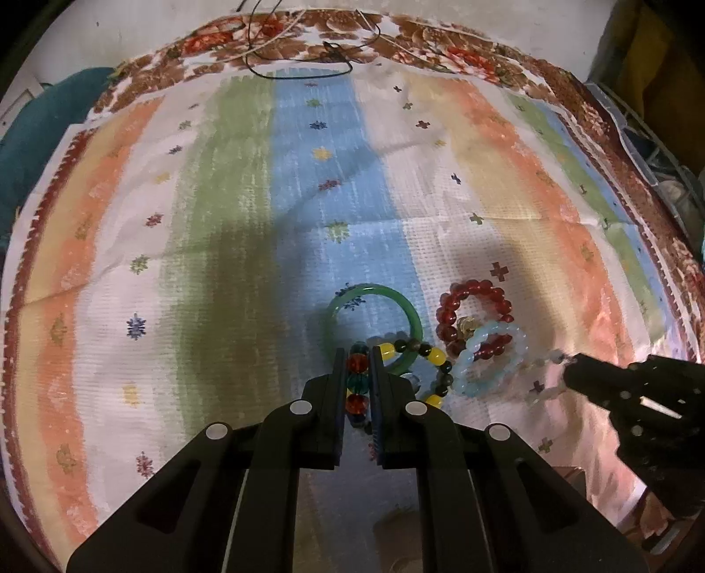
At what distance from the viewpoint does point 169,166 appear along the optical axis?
9.58 inches

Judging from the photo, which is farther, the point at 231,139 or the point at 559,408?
the point at 231,139

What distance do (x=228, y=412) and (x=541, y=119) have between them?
771mm

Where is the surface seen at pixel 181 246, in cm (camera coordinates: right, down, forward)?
(-16.0, -4.1, 20.7)

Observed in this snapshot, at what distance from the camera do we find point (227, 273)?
204mm

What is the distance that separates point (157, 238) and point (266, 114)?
0.717 ft

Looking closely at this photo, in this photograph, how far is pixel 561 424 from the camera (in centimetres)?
17.7

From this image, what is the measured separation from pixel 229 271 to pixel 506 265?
0.252 metres

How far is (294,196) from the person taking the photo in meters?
0.242

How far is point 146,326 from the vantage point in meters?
0.173

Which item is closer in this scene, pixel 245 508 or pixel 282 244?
pixel 245 508

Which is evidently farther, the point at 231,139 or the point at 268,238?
the point at 231,139

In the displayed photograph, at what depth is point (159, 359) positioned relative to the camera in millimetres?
165

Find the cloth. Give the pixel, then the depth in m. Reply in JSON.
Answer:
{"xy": [220, 247], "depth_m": 0.212}

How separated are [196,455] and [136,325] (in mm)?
189

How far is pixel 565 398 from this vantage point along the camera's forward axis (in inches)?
7.38

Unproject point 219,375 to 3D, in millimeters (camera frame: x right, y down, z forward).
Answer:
(-99, 61, 170)

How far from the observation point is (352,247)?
0.225m

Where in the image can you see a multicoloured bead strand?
(357, 381)
